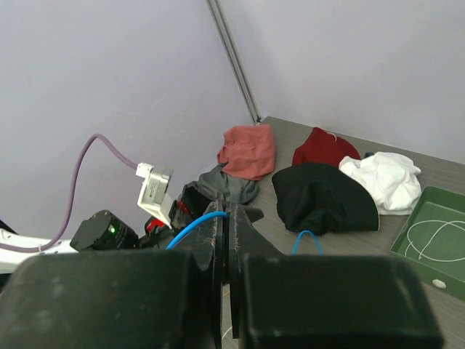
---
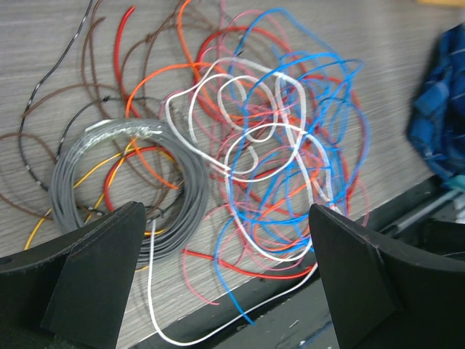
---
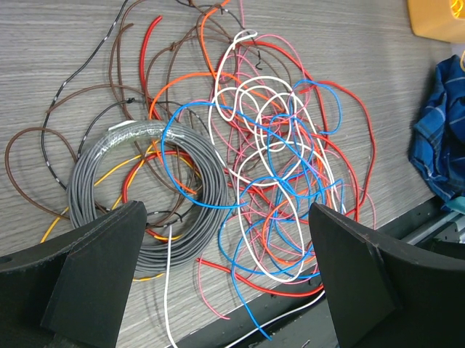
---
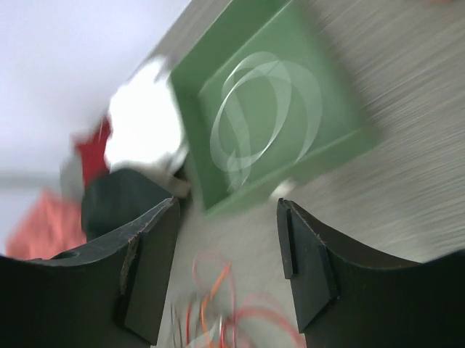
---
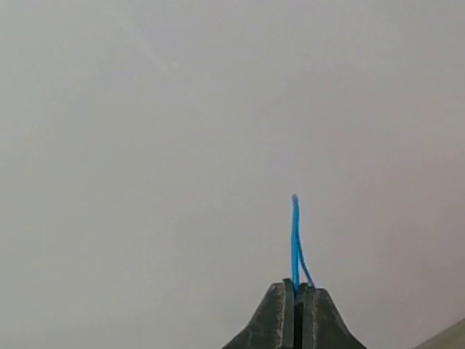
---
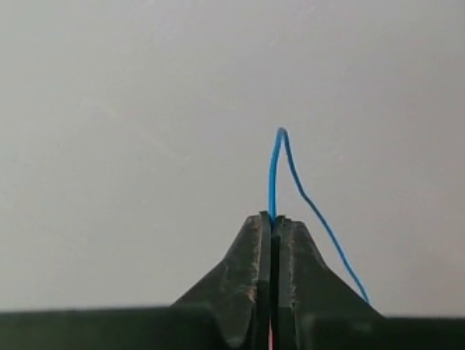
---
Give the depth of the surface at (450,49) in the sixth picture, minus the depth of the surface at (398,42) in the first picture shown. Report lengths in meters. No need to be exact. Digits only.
-0.30
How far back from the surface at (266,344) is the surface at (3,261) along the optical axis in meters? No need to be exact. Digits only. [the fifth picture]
0.26
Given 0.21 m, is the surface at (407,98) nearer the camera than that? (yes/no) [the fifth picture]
No
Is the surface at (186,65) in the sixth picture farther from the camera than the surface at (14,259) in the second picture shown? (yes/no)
Yes
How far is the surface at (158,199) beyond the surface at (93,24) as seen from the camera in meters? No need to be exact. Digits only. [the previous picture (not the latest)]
0.07
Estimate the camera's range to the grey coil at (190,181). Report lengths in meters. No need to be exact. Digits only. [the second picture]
0.24
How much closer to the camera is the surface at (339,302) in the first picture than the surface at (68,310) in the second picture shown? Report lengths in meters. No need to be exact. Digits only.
0.05
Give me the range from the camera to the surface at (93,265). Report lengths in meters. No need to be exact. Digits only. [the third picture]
0.09
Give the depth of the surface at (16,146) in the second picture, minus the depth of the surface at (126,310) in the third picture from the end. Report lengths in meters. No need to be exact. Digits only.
0.12
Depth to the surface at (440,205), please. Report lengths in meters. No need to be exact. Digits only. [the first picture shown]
0.65
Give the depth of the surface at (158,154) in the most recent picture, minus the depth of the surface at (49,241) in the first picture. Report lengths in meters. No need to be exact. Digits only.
-0.11
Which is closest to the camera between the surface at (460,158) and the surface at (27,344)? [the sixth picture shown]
surface at (27,344)
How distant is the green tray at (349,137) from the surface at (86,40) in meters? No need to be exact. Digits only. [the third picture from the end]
0.45
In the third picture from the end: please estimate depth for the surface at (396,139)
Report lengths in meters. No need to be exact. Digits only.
0.24
